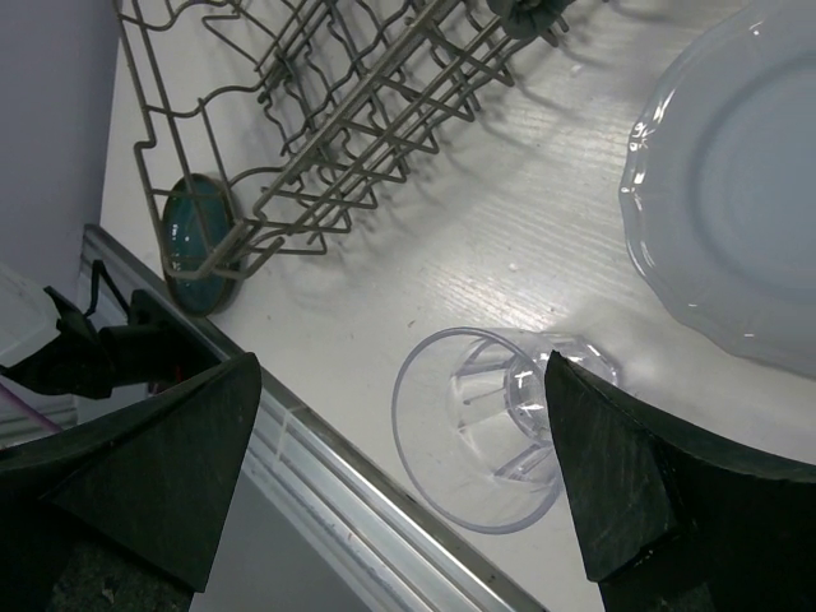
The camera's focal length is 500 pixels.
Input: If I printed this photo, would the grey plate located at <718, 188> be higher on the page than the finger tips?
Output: yes
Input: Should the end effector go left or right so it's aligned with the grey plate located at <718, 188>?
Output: right
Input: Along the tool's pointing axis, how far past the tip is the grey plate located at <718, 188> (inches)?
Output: 3.7 in
